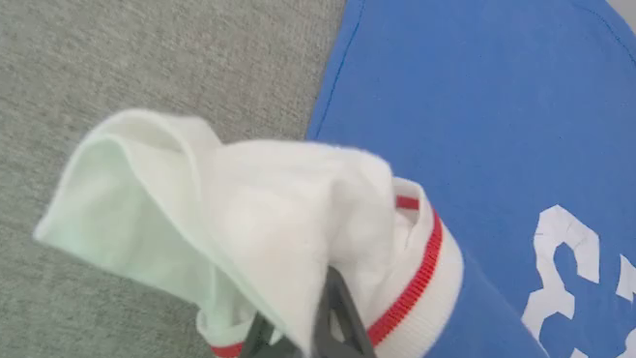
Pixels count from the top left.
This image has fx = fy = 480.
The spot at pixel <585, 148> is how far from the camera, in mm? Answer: around 258 mm
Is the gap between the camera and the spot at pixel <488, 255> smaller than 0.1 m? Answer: no
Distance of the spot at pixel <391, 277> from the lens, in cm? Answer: around 10.4 cm
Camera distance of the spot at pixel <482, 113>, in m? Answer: around 0.211 m
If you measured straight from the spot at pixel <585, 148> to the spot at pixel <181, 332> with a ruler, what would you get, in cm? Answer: around 23.2 cm
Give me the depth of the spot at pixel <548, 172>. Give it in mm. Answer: around 229 mm
